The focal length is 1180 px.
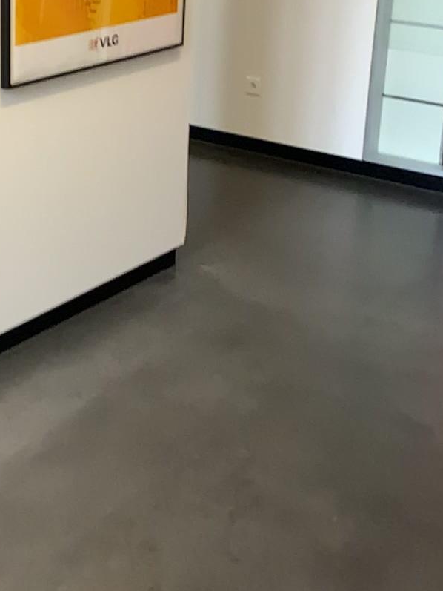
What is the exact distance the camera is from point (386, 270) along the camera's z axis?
14.7 feet

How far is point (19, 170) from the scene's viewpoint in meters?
3.48

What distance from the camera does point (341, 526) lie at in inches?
114

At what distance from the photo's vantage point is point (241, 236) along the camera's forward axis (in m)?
4.70

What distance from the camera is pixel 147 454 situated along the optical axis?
314 cm

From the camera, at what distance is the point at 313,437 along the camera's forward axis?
329 cm

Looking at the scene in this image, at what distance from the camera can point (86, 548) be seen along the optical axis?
8.99 feet

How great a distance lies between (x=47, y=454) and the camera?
3.10 meters
